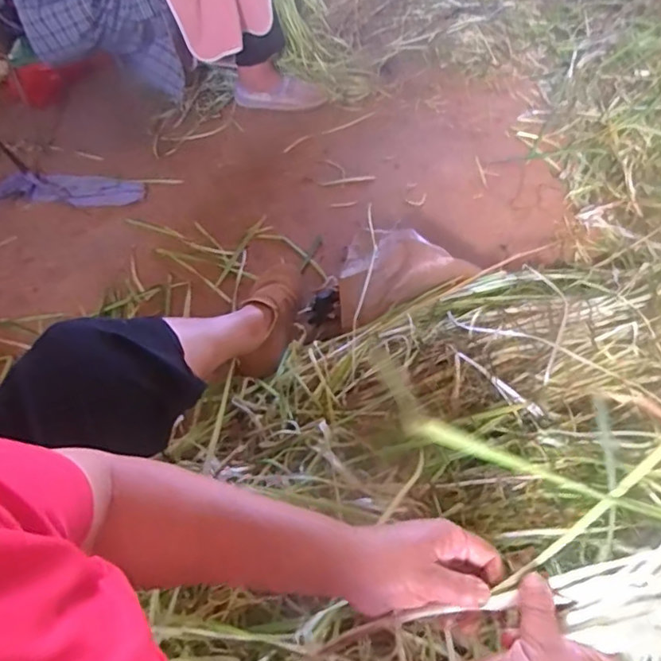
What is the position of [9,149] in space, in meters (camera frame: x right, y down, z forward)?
(-0.826, -0.472, 1.411)

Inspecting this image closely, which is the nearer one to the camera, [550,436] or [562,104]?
[550,436]

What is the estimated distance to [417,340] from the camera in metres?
0.861

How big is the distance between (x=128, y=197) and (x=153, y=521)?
1.017 metres

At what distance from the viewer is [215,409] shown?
91.0 cm

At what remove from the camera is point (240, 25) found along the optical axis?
121.7 centimetres

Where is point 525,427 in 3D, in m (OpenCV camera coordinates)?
(0.279, 0.134, 0.807)

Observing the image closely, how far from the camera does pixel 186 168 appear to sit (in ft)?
4.261

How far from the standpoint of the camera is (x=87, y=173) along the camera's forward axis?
1321 millimetres

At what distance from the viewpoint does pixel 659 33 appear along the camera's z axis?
1.145 meters

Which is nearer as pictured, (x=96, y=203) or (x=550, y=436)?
(x=550, y=436)

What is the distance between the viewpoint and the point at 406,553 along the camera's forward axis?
1.323 feet

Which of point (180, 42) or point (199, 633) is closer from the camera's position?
point (199, 633)

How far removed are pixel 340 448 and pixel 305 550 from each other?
428mm

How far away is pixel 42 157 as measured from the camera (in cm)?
135.6

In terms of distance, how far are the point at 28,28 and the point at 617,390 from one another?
1.300m

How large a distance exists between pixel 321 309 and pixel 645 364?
541 mm

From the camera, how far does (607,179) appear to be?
3.736 feet

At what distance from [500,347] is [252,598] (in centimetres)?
48.7

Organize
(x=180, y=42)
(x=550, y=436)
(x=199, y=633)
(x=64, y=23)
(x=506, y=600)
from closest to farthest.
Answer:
(x=506, y=600), (x=199, y=633), (x=550, y=436), (x=64, y=23), (x=180, y=42)

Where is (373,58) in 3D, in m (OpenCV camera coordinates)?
(0.121, -0.760, 1.487)

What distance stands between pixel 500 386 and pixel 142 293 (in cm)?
69.7

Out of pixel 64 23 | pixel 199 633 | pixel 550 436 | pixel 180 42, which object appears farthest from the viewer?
pixel 180 42
